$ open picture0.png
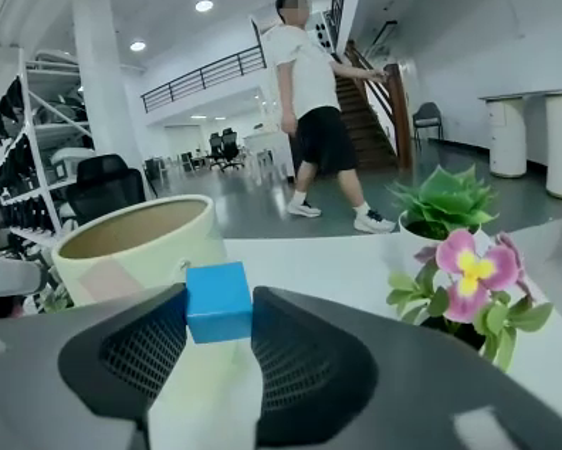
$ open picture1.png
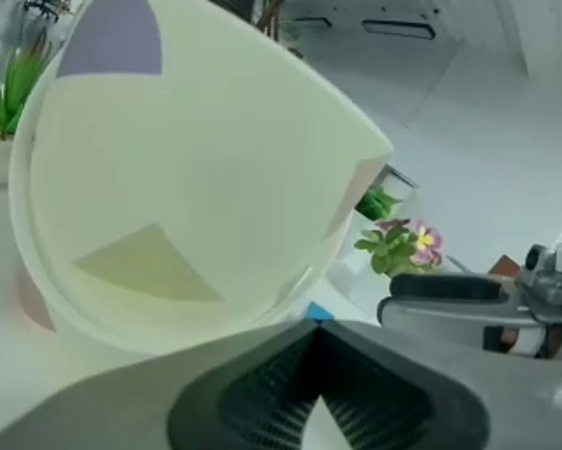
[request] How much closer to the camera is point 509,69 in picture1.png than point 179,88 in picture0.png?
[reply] 2945 mm
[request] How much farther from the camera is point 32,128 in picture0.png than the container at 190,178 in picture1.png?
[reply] 511 mm
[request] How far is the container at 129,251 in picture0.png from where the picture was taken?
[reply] 124 mm
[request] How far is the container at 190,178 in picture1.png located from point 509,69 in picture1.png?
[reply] 3210 mm
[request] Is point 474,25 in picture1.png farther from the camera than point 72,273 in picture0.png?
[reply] Yes
